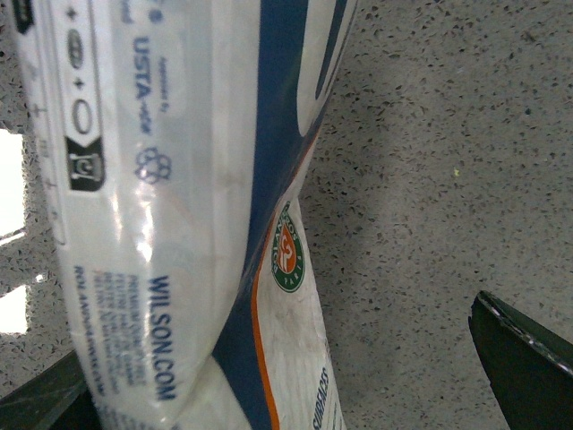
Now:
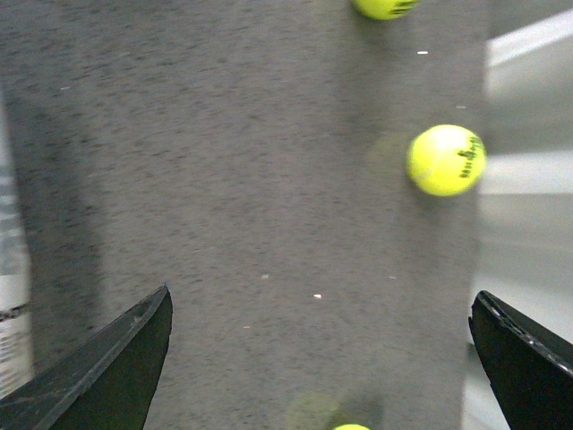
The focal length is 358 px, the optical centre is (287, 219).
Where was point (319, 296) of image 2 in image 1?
hidden
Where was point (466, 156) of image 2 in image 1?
out of view
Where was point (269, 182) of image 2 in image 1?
[527, 163]
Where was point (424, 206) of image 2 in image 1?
out of view
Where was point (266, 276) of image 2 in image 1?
hidden
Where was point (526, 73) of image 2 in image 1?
out of view
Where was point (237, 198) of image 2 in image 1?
[467, 186]
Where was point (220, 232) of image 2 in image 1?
[427, 239]
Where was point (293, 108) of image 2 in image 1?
out of view
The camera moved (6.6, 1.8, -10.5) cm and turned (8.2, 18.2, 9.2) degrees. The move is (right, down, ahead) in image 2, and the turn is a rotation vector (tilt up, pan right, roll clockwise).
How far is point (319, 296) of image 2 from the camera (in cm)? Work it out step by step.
In image 1: hidden, so can't triangulate
Estimated depth: about 33.2 cm
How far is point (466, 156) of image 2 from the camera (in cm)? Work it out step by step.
In image 1: out of view, so can't triangulate
Estimated depth: about 32.3 cm
